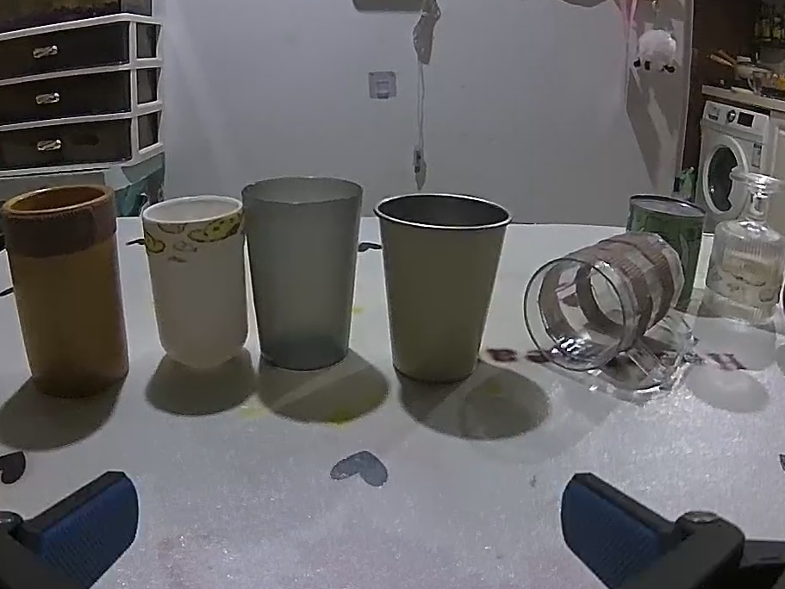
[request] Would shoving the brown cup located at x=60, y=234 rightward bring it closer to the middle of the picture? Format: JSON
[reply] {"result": "yes"}
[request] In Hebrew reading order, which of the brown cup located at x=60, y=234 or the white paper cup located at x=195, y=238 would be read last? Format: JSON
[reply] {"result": "the brown cup"}
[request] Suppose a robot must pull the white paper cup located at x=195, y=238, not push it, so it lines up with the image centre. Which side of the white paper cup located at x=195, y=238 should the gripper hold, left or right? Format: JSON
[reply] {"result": "right"}
